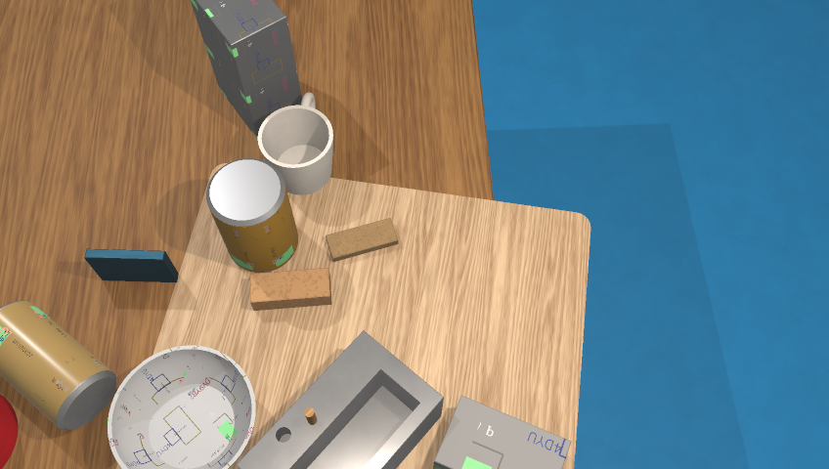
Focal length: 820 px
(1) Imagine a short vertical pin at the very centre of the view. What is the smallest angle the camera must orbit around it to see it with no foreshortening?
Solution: 63 degrees
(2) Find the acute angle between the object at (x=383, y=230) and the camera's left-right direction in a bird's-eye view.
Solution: 18 degrees
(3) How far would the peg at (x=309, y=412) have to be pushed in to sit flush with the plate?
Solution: 2.6 centimeters
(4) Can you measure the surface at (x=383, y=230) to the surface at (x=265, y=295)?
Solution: 14.1 centimeters
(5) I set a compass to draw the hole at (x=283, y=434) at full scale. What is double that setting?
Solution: 1.3 centimeters
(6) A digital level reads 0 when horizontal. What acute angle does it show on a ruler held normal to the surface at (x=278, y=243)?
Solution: 0 degrees
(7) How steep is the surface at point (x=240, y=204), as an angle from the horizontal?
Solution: 0 degrees
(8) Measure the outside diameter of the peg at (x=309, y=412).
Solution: 0.8 centimeters
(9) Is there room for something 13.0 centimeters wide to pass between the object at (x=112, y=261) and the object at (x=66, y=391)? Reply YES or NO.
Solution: NO
